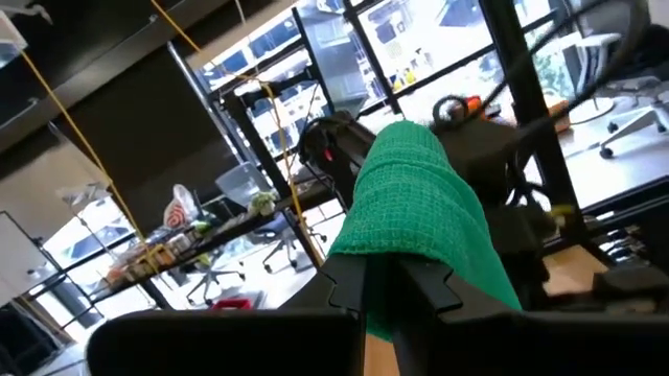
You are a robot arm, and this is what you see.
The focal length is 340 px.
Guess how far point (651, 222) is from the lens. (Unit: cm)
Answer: 59 centimeters
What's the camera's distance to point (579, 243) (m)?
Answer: 0.62 meters
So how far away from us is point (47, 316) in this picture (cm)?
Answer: 388 centimeters
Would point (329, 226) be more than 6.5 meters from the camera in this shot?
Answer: no
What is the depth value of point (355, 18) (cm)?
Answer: 303 centimeters
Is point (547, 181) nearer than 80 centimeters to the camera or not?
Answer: yes
